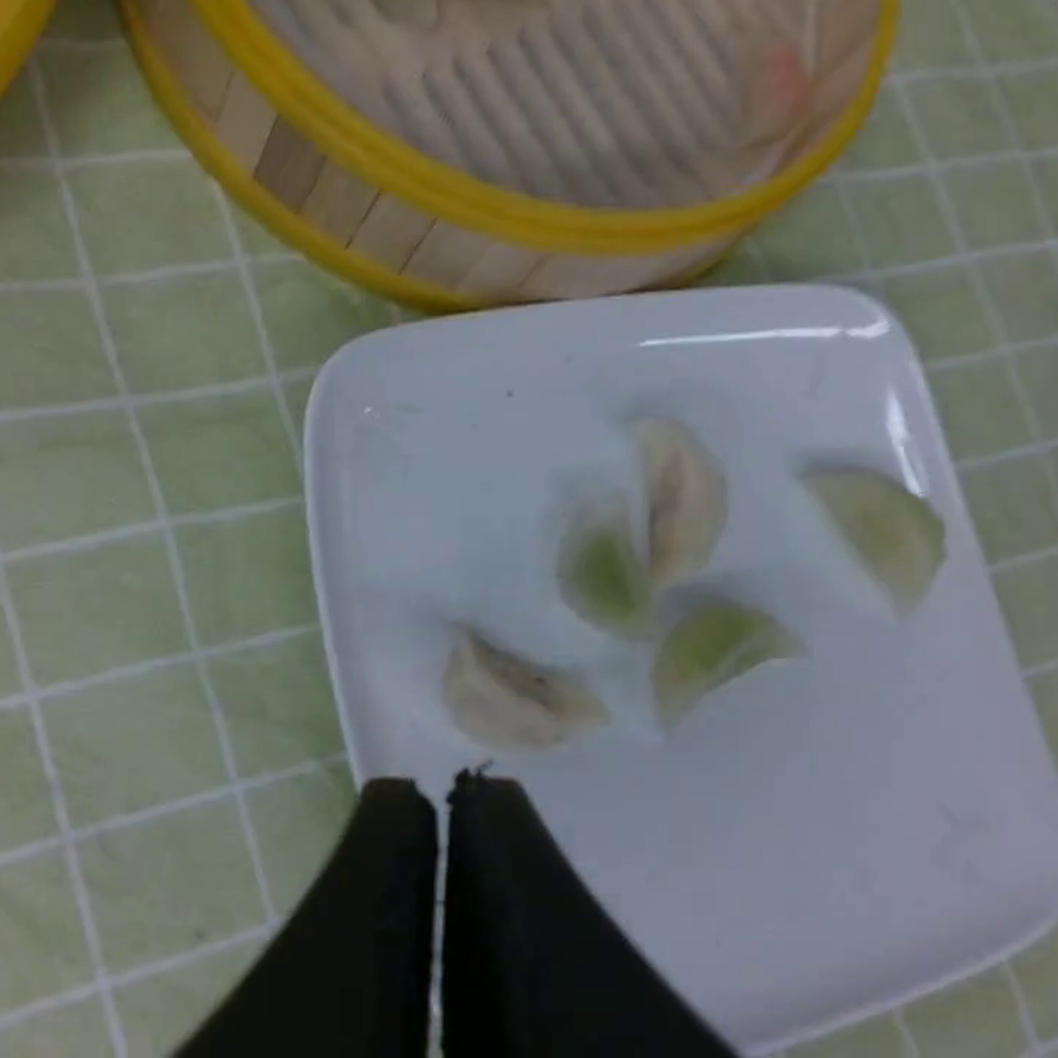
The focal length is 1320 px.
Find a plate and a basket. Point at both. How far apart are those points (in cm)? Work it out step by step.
Plate: at (817, 842), depth ≈ 42.7 cm
Basket: at (498, 152), depth ≈ 43.2 cm
Difference in the image plane ≈ 24.6 cm
Depth difference = 43.2 − 42.7 = 0.5 cm
Total distance = √(difference in the image plane² + depth difference²) = √(24.6² + 0.5²) = 24.6 cm
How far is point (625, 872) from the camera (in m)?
0.404
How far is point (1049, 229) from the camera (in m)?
0.539
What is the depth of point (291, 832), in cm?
37.9
